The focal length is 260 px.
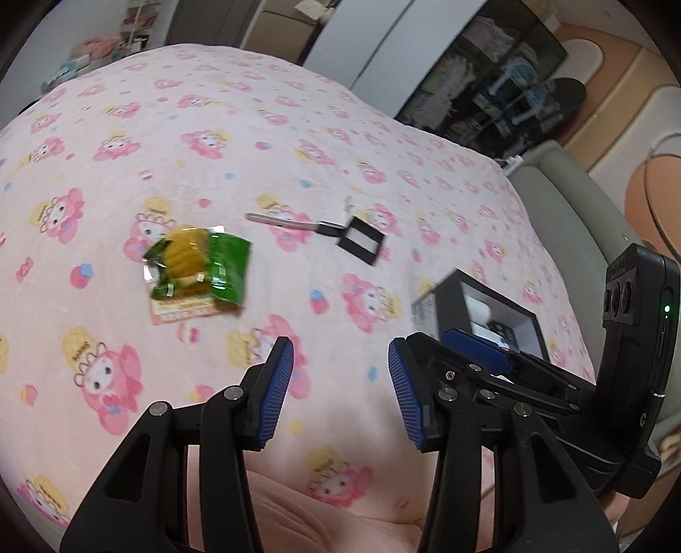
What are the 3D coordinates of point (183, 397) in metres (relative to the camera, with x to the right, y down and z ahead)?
(-0.144, 0.112, 0.193)

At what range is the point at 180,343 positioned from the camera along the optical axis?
21.7cm

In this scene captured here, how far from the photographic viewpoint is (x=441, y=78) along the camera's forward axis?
1.379 meters

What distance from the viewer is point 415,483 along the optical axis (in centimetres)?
25.6

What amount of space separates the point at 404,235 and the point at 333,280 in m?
0.218

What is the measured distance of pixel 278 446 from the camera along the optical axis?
21.9 cm

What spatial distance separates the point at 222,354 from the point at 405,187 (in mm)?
598

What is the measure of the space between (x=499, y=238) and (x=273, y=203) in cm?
71.8

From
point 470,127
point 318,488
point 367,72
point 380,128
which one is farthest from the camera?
point 470,127

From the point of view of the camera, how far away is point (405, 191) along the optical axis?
2.072ft

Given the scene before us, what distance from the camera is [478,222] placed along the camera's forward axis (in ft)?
2.509

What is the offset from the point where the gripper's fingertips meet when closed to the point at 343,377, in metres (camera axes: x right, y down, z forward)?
(0.005, 0.083, 0.160)

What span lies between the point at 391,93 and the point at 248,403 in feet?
6.627

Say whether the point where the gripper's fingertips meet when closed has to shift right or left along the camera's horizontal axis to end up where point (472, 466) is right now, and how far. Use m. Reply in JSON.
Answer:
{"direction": "right", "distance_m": 0.033}

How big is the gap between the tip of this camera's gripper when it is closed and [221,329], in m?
0.172

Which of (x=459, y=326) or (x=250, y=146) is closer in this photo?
(x=459, y=326)

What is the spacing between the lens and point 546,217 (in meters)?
0.931

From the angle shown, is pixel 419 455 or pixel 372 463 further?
pixel 419 455

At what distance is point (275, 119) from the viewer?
1.681 ft

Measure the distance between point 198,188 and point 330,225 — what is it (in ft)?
0.683

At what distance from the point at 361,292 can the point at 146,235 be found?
0.981 feet

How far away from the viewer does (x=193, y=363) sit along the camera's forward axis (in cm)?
21.5

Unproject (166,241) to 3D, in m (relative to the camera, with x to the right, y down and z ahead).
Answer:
(-0.184, -0.039, 0.233)

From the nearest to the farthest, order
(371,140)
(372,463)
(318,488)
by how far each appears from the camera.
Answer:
(318,488) < (372,463) < (371,140)

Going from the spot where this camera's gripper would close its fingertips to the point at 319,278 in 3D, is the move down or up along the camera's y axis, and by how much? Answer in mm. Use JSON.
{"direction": "up", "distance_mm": 33}

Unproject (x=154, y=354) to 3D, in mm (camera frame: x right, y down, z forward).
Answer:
(-177, 73, 197)

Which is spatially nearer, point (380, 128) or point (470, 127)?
point (380, 128)
